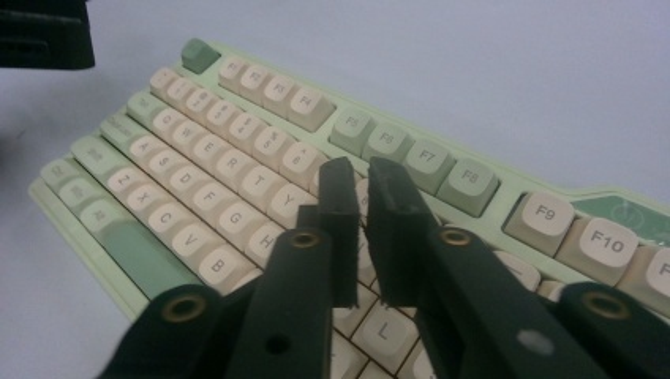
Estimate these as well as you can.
Q: i need the depth for pixel column 555, row 275
Tell me briefly.
A: 11.5 cm.
Q: Estimate depth: pixel column 454, row 213. Tell me briefly.
A: 13.4 cm or so.
Q: Pixel column 210, row 93 and pixel column 343, row 335: which is further from the camera? Tell me briefly.
A: Pixel column 210, row 93 is further away.
